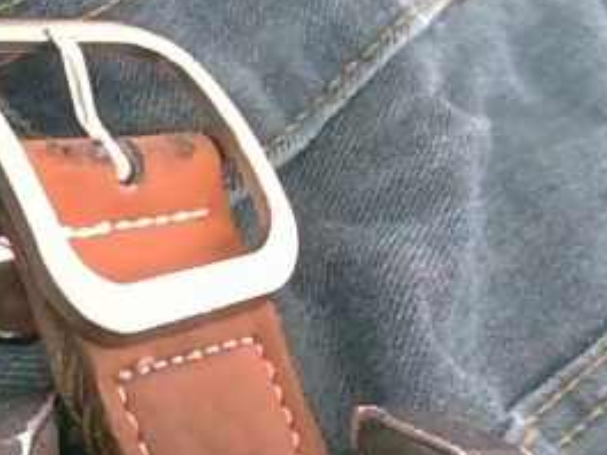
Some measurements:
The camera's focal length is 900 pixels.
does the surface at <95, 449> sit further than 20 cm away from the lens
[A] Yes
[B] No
B
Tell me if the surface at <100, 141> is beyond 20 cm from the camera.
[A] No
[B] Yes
A
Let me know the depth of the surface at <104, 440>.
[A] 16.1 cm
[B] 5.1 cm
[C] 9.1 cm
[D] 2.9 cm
C
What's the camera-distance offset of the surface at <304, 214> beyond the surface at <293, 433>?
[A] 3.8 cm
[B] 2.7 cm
A
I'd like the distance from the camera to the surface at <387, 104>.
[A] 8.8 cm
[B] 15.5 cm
B
